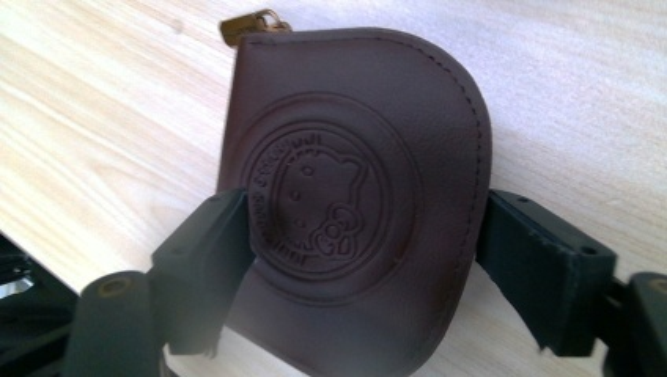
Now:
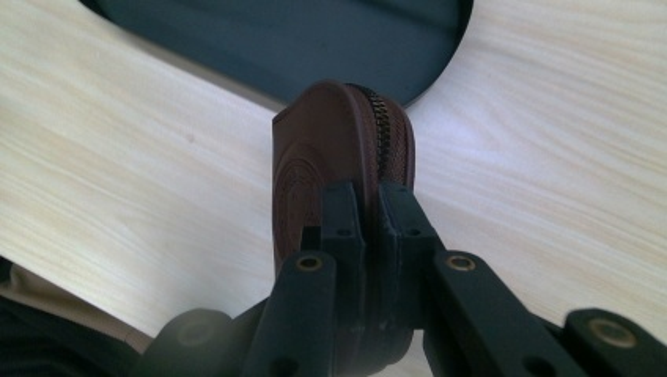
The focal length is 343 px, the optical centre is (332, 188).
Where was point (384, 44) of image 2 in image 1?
out of view
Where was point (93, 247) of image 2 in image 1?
[65, 207]
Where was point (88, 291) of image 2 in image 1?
[65, 268]
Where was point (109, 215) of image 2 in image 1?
[79, 161]
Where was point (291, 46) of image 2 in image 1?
out of view
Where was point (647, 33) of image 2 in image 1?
out of view
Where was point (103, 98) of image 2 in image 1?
out of view
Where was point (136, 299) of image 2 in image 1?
hidden
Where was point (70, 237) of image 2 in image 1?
[39, 192]
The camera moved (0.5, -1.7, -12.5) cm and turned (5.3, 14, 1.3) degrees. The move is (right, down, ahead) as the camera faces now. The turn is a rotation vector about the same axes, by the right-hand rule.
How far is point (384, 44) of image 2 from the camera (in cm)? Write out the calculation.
Same point in image 1: out of view, so can't triangulate
Depth ≈ 23.8 cm
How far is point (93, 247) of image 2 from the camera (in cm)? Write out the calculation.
Same point in image 1: (65, 207)
Lens distortion: small
With the camera's turn undone = (65, 207) rotated by (-5.3, -14, -1.3) degrees = (-109, 258)
Shift in x = -109 - 93 = -202 px
Pixels from centre = -109 - 332 = -441 px
Depth = (focal length × move right - pixels from centre × move ahead) / shift = (343 × 0.5 - (-441) × (-12.5)) / (-202) = (171.5 - 5512.5) / (-202) = -5341 / (-202) = 26.4 cm
